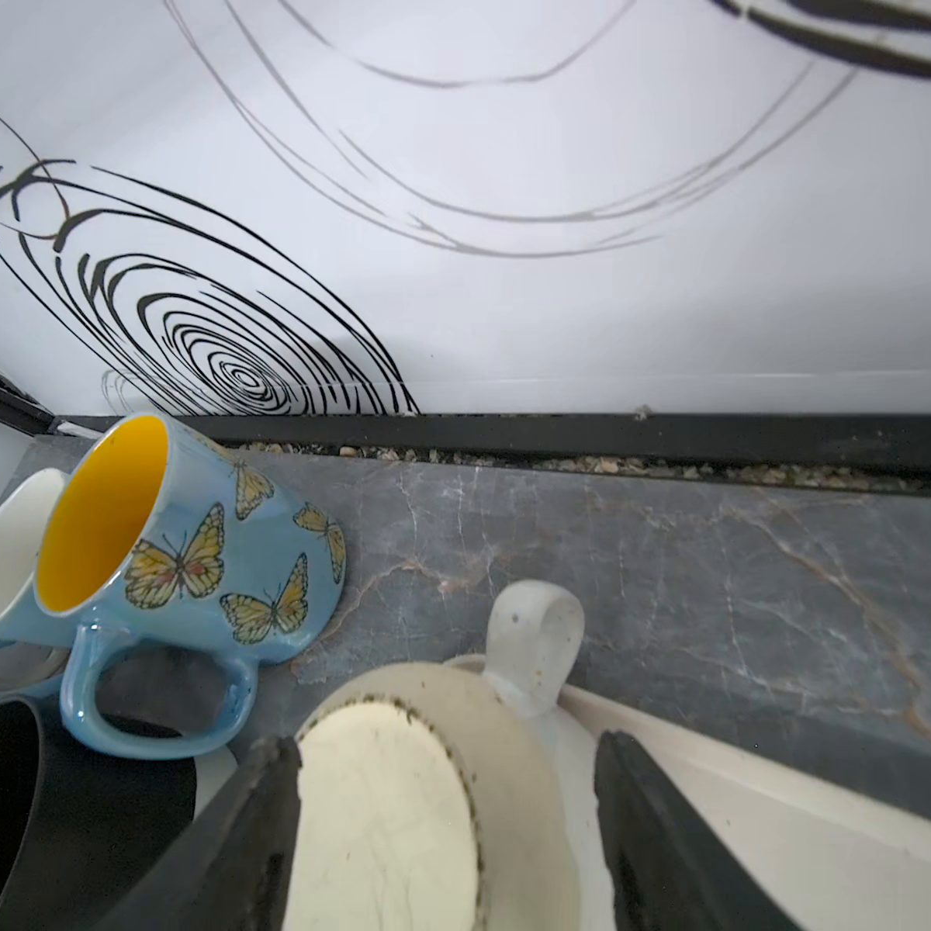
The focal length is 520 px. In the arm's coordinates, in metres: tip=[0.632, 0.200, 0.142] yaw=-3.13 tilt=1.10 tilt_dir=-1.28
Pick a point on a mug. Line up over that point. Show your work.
Mug: at (186, 554)
Spot straight below the gripper: (512, 770)
Error right in the image ≈ -0.128 m
Error up in the image ≈ 0.073 m
Image right, in the arm's axes = (cos(yaw), sin(yaw)) = (cos(-3.13), sin(-3.13)) = (-1.000, -0.012)
Image up, in the arm's axes = (-sin(yaw), cos(yaw)) = (0.012, -1.000)
Move = error right × image right + error up × image up = -0.128 × (-1.000, -0.012) + 0.073 × (0.012, -1.000) = (0.129, -0.071) m
Goal = tip + move = (0.632, 0.200) + (0.129, -0.071) = (0.761, 0.129) m
Distance to move = √(0.129² + (-0.071)²) = 0.147 m
Lined up already (within 0.02 m)? 0.147 ≥ 0.02, so no
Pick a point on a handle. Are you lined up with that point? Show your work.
Handle: at (103, 645)
Spot straight below the gripper: (512, 770)
Error right in the image ≈ -0.165 m
Error up in the image ≈ 0.045 m
Image right, in the arm's axes = (cos(yaw), sin(yaw)) = (cos(-3.13), sin(-3.13)) = (-1.000, -0.012)
Image up, in the arm's axes = (-sin(yaw), cos(yaw)) = (0.012, -1.000)
Move = error right × image right + error up × image up = -0.165 × (-1.000, -0.012) + 0.045 × (0.012, -1.000) = (0.166, -0.043) m
Goal = tip + move = (0.632, 0.200) + (0.166, -0.043) = (0.798, 0.157) m
Distance to move = √(0.166² + (-0.043)²) = 0.171 m
Lined up (within 0.02 m)? 0.171 ≥ 0.02, so no
